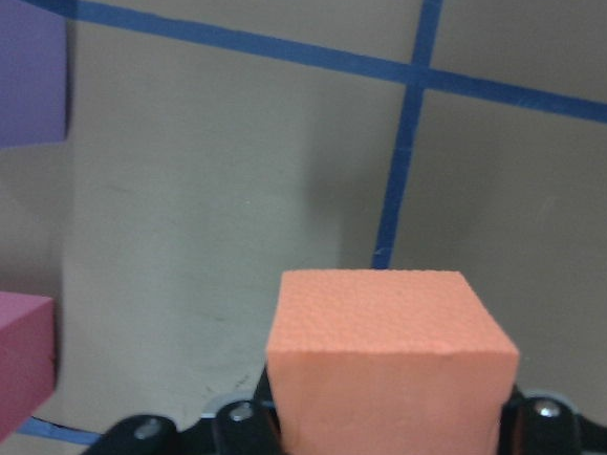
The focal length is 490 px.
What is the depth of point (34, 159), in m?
0.258
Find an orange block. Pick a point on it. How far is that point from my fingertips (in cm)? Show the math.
Where the fingertips would meet: pixel (379, 365), depth ≈ 15.9 cm
Orange block: pixel (392, 366), depth ≈ 11.7 cm
Forward = object depth − fingertip depth = 11.7 − 15.9 = -4.2 cm
Right of the fingertips ≈ 0.0 cm
Down from the fingertips ≈ -1.0 cm
Distance = √(forward² + right² + down²) = √((-4.2)² + 0.0² + (-1.0)²) = 4.3 cm
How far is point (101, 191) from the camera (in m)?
0.262
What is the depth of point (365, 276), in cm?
15.9
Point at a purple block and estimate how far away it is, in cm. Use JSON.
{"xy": [34, 57], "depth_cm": 21.8}
